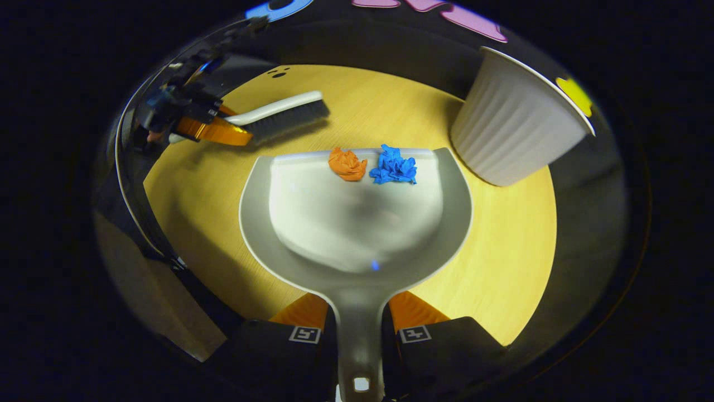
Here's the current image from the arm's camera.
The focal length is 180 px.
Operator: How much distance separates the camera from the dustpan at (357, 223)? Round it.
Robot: Close to 17 centimetres.
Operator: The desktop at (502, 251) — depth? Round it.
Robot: Close to 17 centimetres.
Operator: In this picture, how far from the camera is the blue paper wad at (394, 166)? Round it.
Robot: It's roughly 17 centimetres from the lens.
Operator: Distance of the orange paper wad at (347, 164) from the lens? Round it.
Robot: About 17 centimetres.
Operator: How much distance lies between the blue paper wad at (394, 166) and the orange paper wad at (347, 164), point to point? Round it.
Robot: Somewhere around 5 centimetres.
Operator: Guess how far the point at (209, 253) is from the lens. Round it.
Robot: Its depth is about 18 centimetres.
